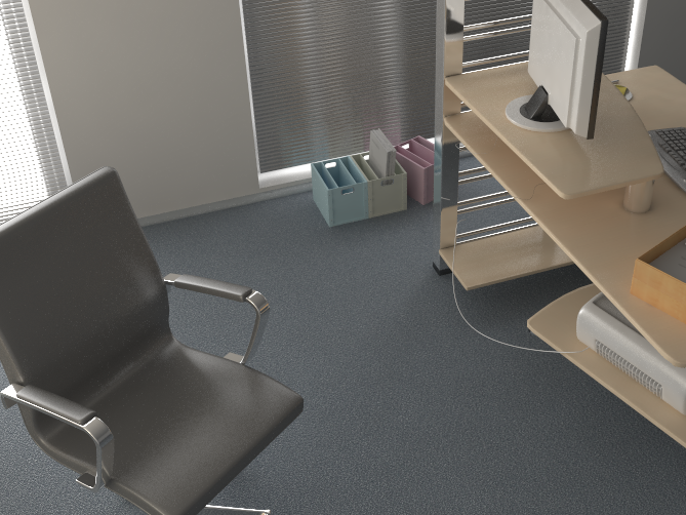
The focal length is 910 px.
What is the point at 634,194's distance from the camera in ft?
8.83

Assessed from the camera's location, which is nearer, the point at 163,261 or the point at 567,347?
the point at 567,347

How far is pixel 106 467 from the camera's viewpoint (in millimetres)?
2152

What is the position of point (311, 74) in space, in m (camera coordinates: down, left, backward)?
(-0.82, 0.14, -4.04)

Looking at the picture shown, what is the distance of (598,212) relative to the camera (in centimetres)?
274

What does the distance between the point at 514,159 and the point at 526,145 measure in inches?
9.4

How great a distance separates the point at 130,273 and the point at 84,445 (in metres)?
0.46

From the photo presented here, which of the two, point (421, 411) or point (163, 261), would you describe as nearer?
point (421, 411)

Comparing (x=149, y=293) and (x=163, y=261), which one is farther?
(x=163, y=261)

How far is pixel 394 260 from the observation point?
3808mm

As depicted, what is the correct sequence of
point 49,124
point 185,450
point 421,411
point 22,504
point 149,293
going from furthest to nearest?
point 49,124, point 421,411, point 22,504, point 149,293, point 185,450

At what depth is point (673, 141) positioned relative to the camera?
3.02 metres

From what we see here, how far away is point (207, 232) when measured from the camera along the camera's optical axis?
13.2ft

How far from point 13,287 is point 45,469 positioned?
3.17ft

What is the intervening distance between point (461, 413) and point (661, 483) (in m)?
0.67

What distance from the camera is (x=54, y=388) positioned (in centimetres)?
238

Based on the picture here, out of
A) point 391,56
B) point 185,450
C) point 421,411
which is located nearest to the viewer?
point 185,450

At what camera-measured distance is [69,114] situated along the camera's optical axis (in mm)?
3712

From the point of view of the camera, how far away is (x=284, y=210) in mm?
4146

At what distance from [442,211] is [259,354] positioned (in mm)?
885

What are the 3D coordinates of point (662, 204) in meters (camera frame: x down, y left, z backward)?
(-0.16, -0.98, -2.76)

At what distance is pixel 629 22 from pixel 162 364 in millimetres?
3042

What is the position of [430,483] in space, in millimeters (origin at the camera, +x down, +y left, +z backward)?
(704, -273, -2869)
